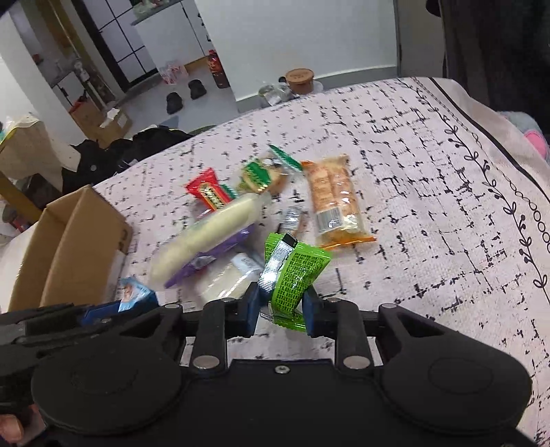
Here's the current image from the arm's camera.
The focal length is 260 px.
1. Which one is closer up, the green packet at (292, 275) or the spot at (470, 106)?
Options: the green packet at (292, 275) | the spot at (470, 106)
the green packet at (292, 275)
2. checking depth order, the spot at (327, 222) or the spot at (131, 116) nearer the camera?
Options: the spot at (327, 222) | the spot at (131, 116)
the spot at (327, 222)
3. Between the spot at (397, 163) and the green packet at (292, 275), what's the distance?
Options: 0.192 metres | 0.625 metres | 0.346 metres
0.192 metres
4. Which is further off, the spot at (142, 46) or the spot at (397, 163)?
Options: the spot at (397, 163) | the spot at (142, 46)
the spot at (142, 46)
